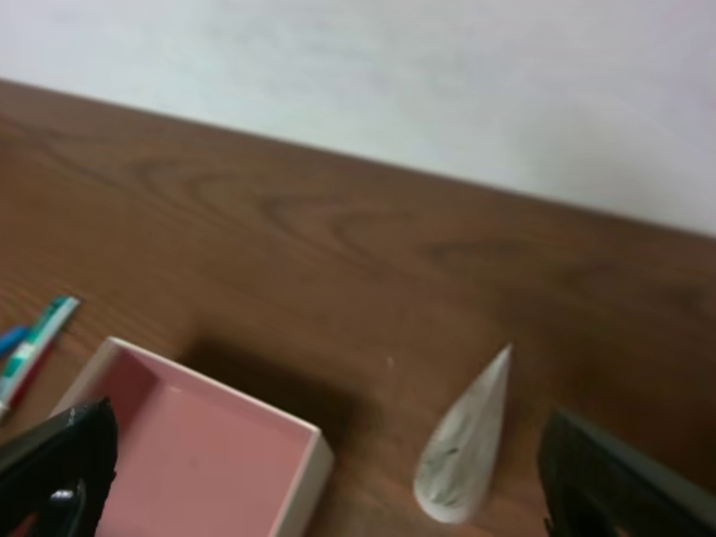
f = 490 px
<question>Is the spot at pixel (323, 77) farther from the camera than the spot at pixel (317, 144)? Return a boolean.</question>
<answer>False</answer>
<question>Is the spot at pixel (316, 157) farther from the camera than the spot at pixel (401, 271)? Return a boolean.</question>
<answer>True</answer>
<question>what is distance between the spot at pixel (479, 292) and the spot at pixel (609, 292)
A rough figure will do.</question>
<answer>5 in</answer>
